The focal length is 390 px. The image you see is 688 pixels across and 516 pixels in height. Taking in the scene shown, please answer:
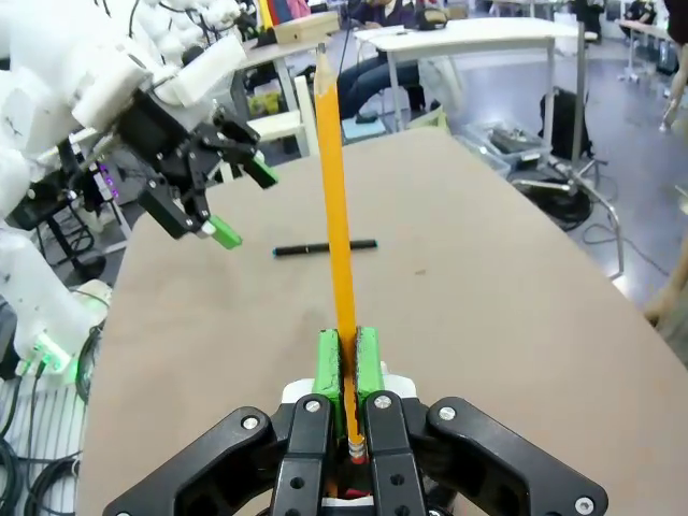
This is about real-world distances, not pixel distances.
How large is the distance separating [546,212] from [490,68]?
2.786 m

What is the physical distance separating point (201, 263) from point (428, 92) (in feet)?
7.583

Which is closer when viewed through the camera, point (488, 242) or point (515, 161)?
point (488, 242)

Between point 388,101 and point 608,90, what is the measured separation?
7.869ft

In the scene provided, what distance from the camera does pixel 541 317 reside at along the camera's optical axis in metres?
0.339

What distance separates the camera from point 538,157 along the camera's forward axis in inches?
72.30

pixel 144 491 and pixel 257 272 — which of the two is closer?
pixel 144 491

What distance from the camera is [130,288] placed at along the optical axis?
1.625 ft

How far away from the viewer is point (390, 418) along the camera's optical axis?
0.303 ft

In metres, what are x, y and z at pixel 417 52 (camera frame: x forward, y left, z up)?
(1.449, -0.304, 0.898)

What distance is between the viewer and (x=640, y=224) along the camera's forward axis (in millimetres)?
1536

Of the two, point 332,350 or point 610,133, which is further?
point 610,133

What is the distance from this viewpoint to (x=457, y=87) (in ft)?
7.506

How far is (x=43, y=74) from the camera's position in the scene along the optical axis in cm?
24.4

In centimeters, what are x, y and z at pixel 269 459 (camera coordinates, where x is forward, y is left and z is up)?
(9.1, 1.9, -5.0)

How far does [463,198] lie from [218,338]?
1.166ft

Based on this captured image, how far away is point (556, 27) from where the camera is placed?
1.554 meters

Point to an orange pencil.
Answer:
(335, 215)
